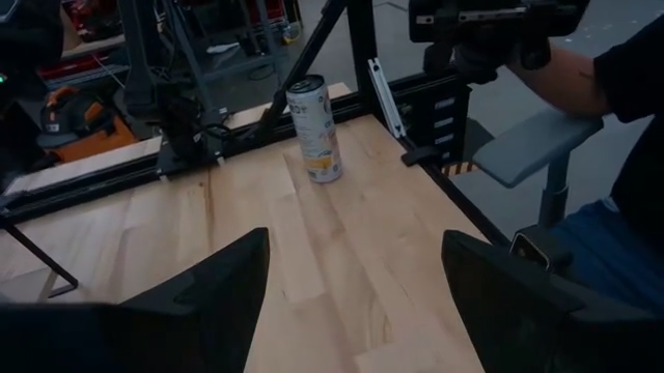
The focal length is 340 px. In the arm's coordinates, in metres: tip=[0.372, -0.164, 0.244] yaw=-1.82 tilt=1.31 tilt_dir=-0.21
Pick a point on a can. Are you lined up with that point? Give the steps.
Can: at (307, 96)
Where the gripper would land if lowered vertically: below the image
Gap right in the image ~ -0.056 m
Gap up in the image ~ 0.349 m
Image right, in the arm's axes = (cos(yaw), sin(yaw)) = (cos(-1.82), sin(-1.82)) = (-0.247, -0.969)
Image up, in the arm's axes = (-sin(yaw), cos(yaw)) = (0.969, -0.247)
Move = gap right * image right + gap up * image up = -0.056 * (-0.247, -0.969) + 0.349 * (0.969, -0.247) = (0.352, -0.032) m
Target = tip + move = (0.372, -0.164) + (0.352, -0.032) = (0.724, -0.196) m
Distance to move = sqrt(0.352**2 + (-0.032)**2) = 0.353 m
Lined up (within 0.02 m)? 0.353 >= 0.02, so no
